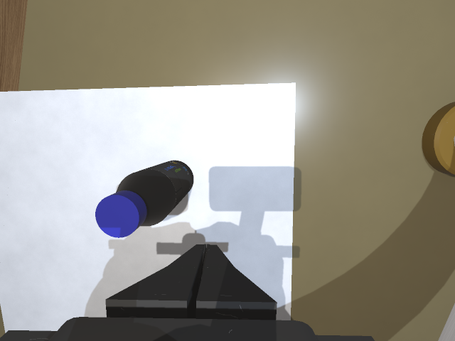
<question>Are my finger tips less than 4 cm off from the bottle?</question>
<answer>no</answer>
